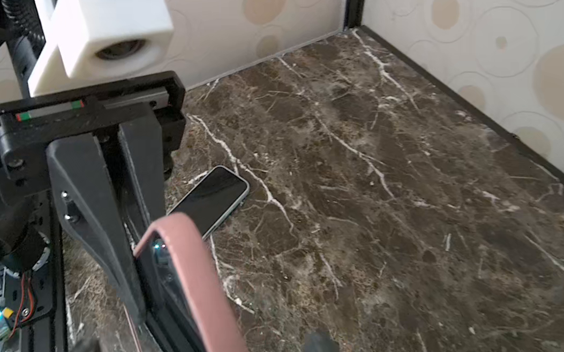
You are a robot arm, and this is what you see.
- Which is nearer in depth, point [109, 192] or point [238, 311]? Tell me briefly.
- Going with point [109, 192].
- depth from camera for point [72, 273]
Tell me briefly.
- Around 492 millimeters.
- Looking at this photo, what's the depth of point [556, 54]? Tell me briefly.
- The depth is 585 millimeters.
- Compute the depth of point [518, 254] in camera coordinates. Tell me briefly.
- It's 536 millimeters away.
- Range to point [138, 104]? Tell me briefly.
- Somewhere near 166 millimeters.
